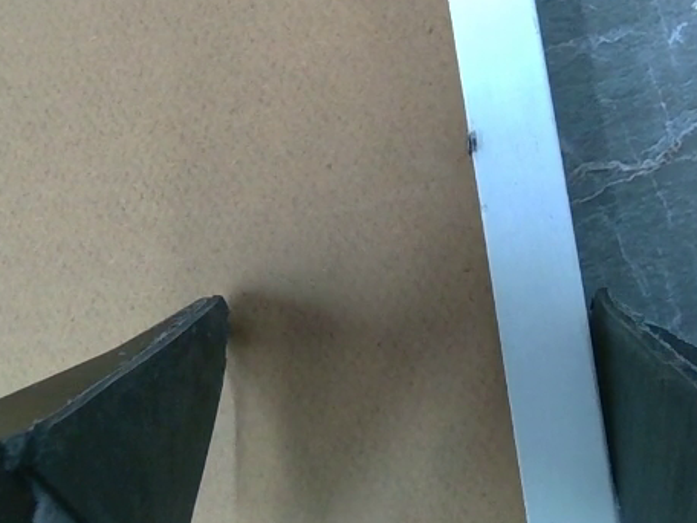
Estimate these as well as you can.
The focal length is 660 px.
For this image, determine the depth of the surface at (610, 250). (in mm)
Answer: Roughly 150 mm.
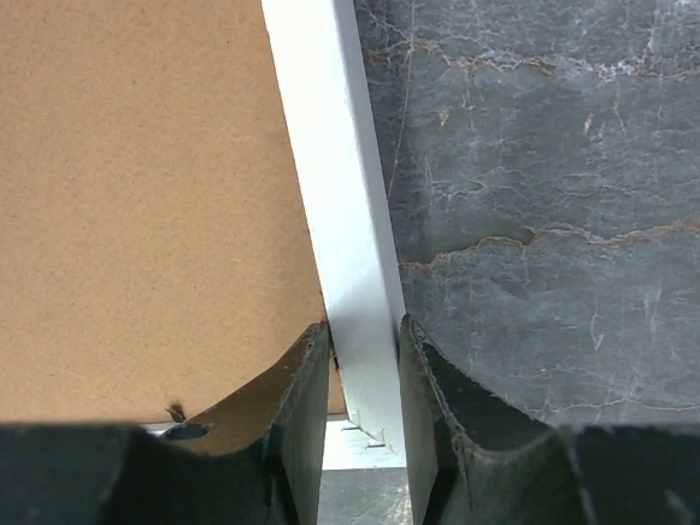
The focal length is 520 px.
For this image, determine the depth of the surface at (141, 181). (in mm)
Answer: Roughly 174 mm.
